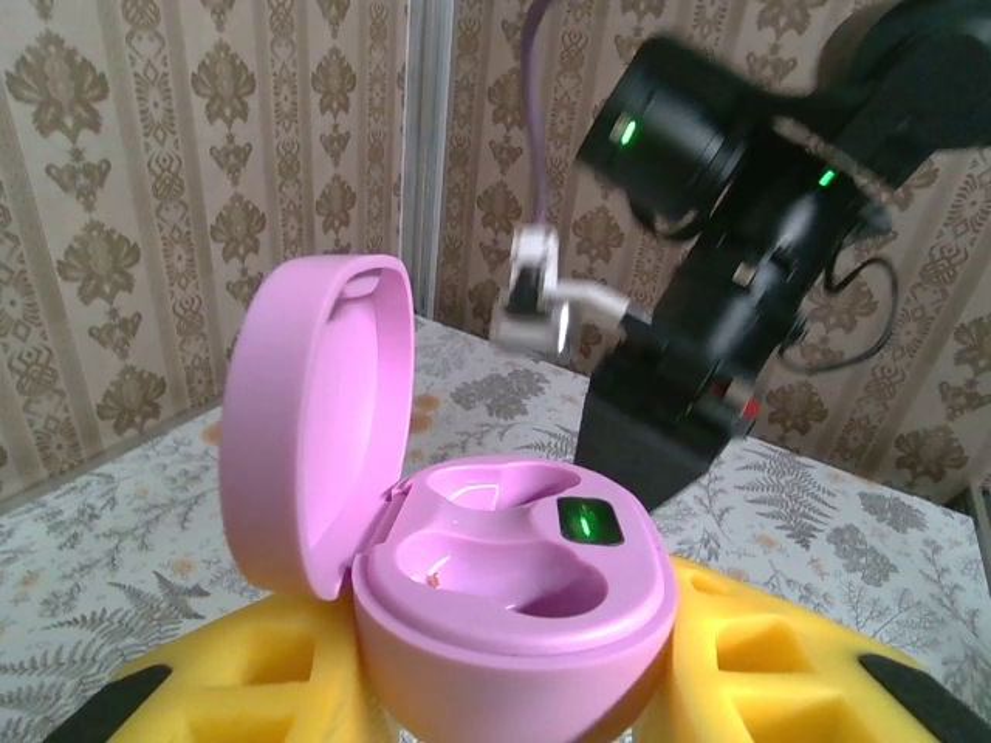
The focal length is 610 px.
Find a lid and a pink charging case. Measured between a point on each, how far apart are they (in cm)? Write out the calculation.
Lid: at (301, 406), depth ≈ 5.6 cm
Pink charging case: at (511, 579), depth ≈ 7.6 cm
Gap across the image ≈ 3.0 cm
Depth gap = 7.6 - 5.6 = 2.0 cm
Total distance = √(gap across the image² + depth gap²) = √(3.0² + 2.0²) = 3.6 cm
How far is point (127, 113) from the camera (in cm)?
48.5
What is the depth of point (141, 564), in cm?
43.7
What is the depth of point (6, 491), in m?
0.496
